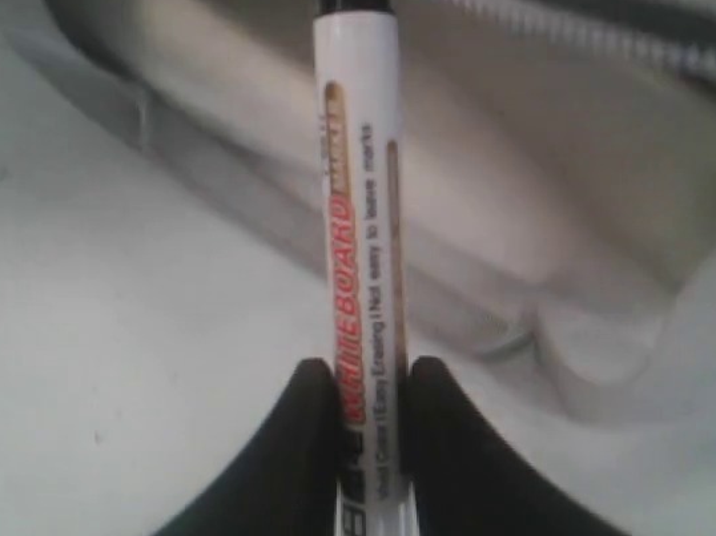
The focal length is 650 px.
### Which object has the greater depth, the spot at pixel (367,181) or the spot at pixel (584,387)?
spot at pixel (584,387)

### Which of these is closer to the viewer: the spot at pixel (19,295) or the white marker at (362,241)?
white marker at (362,241)

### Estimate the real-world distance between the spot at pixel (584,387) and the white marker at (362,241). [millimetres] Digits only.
162

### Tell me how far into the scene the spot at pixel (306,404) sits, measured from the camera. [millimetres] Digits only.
99

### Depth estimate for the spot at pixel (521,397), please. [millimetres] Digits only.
237

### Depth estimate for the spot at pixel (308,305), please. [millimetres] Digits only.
236

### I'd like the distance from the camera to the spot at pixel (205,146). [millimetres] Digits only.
226

